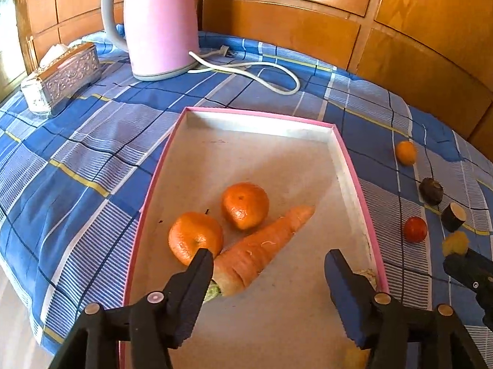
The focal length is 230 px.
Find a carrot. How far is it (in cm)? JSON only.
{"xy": [237, 266], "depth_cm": 14.5}
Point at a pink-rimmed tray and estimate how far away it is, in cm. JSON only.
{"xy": [264, 349], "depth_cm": 13.8}
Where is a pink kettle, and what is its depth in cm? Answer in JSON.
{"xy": [157, 20], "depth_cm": 27.1}
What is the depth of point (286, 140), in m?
0.279
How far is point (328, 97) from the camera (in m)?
0.382
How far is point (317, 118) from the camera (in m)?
0.330
